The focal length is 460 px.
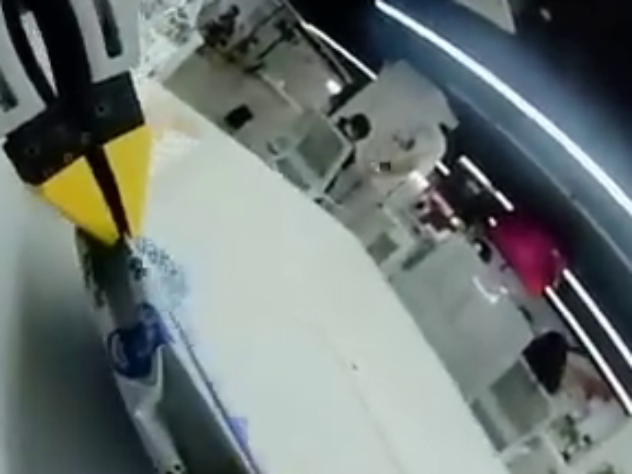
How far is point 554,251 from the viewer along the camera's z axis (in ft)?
10.591

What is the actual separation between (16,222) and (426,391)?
643 millimetres

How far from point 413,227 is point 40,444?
13.169ft

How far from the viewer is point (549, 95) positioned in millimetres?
3707

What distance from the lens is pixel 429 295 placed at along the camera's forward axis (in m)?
1.493

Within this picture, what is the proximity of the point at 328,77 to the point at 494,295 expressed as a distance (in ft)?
13.933

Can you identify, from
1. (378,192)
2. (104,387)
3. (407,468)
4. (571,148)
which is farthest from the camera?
(571,148)

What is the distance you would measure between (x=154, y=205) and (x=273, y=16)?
5.377 metres

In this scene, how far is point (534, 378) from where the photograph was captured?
7.864ft

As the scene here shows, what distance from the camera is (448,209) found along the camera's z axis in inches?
154.65

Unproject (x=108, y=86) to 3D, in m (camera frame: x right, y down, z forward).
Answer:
(-0.074, -0.057, 0.153)

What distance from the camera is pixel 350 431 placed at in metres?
0.383

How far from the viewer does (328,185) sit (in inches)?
117.17

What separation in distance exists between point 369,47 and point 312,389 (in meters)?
5.346

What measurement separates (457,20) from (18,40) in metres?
4.765

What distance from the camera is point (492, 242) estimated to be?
10.940 ft

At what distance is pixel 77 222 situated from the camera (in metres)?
0.160

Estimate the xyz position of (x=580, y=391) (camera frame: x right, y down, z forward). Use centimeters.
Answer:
(318.0, 170.8, 465.9)

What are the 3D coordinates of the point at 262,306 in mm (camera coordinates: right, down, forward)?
(-48, 63, 420)

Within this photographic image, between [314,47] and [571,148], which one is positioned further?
[314,47]

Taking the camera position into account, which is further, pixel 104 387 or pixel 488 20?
pixel 488 20

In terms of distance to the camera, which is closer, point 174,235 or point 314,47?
point 174,235

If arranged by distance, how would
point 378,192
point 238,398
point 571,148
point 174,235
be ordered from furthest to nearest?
1. point 571,148
2. point 378,192
3. point 174,235
4. point 238,398
